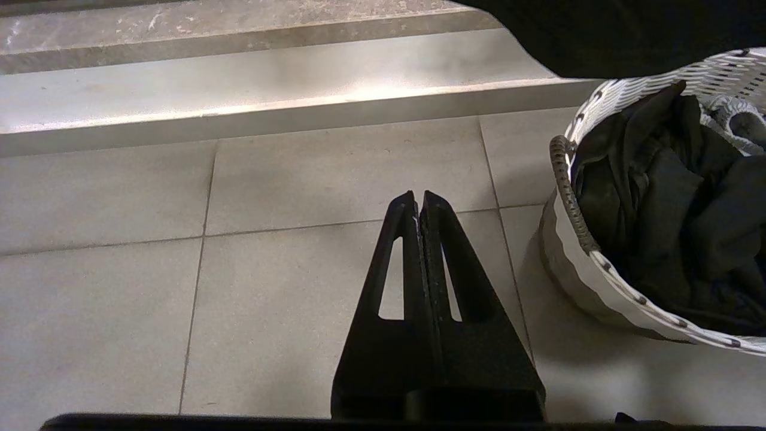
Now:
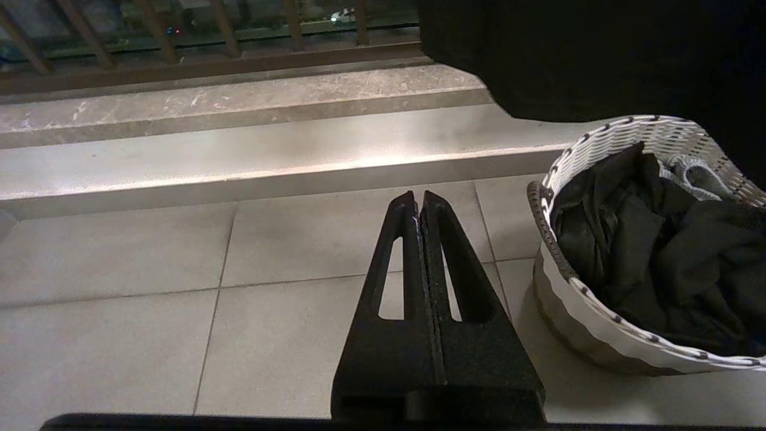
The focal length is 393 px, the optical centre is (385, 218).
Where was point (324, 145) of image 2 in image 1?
[311, 76]
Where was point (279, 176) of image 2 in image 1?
[262, 112]
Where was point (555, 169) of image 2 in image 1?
[581, 117]
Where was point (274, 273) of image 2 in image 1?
[261, 221]
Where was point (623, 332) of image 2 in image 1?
[644, 312]
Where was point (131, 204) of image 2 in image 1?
[99, 143]
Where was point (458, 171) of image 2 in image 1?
[461, 105]
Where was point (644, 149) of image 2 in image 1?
[684, 91]
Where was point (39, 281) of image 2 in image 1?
[8, 228]
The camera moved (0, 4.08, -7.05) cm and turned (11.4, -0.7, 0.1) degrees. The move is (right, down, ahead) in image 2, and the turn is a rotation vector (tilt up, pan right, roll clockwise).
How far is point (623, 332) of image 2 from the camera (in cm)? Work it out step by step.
In image 1: (644, 312)
Lens distortion: small
Corrected for the turn = (644, 312) rotated by (-11.4, 0.7, -0.1) degrees = (670, 401)
Disparity in y = 401 - 332 = 69 px
Pixels from centre = 401 - 218 = 183 px
Depth = (focal length · move down - pixels from centre · move ahead) / disparity = (393 · 4.08 - 183 · (-7.05)) / 69 = (1603.44 - (-1290.15)) / 69 = 2893.59 / 69 = 41.9 cm
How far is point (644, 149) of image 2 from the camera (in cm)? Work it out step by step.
In image 1: (684, 91)
Lens distortion: small
Corrected for the turn = (684, 91) rotated by (-11.4, 0.7, -0.1) degrees = (678, 172)
Disparity in x = 678 - 644 = 34 px
Pixels from centre = 678 - 385 = 293 px
Depth = (focal length · move right - pixels from centre · move ahead) / disparity = (393 · 0 - 293 · (-7.05)) / 34 = (0 - (-2065.65)) / 34 = 2065.65 / 34 = 60.8 cm
